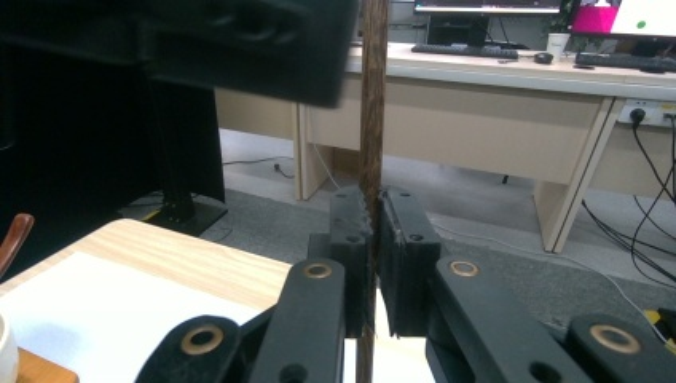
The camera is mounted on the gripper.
Input: Which of the spot at pixel (520,213) and the dark wooden chopstick at (372,120) is at the greater distance from the camera? Answer in a sentence.
Output: Ranking the spot at pixel (520,213) and the dark wooden chopstick at (372,120) by depth, the farther comes out as the spot at pixel (520,213).
Input: Which of the spot at pixel (278,158) and the spot at pixel (640,173) is at the greater distance from the camera? Answer in a sentence.
Output: Ranking the spot at pixel (278,158) and the spot at pixel (640,173) by depth, the farther comes out as the spot at pixel (278,158).
Input: Which of the spot at pixel (619,146) and the spot at pixel (214,308) is at the greater distance from the camera? Answer in a sentence.
Output: Ranking the spot at pixel (619,146) and the spot at pixel (214,308) by depth, the farther comes out as the spot at pixel (619,146).
Input: Which of the spot at pixel (29,337) and the spot at pixel (617,308) is at the greater distance from the camera? Answer in a sentence.
Output: Ranking the spot at pixel (29,337) and the spot at pixel (617,308) by depth, the farther comes out as the spot at pixel (617,308).
Input: Can you estimate how far the spot at pixel (214,308) is from the spot at pixel (520,213)? Answer in a sentence.
Output: The distance from the spot at pixel (520,213) to the spot at pixel (214,308) is 5.9 ft.
